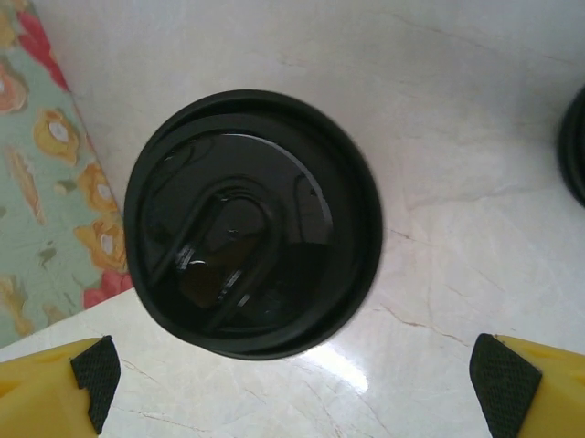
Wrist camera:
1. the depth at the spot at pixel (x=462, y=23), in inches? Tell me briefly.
Close to 7.5 inches.
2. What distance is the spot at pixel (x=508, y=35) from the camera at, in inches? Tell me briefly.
Approximately 7.4 inches.
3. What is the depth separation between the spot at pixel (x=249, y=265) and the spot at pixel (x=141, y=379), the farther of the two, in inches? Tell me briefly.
It's 6.3 inches deeper.
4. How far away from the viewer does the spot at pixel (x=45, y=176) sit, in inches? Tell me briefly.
Close to 8.1 inches.
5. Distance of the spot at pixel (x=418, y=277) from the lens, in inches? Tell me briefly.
Around 8.4 inches.
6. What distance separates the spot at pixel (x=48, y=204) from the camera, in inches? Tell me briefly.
Roughly 8.0 inches.
